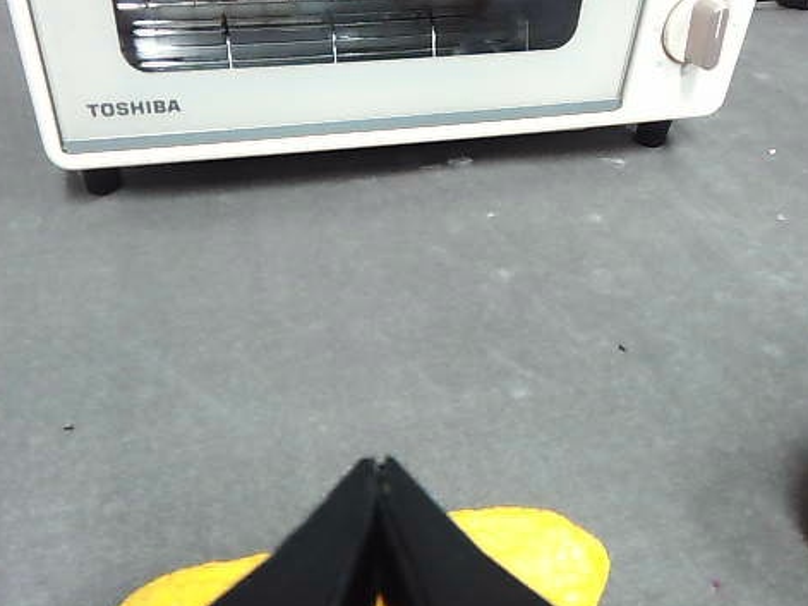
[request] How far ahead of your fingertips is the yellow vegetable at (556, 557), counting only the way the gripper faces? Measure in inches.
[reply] 2.5 inches or so.
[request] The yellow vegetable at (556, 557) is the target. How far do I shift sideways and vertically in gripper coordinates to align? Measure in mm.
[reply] It's 46 millimeters right and 56 millimeters down in the gripper's frame.
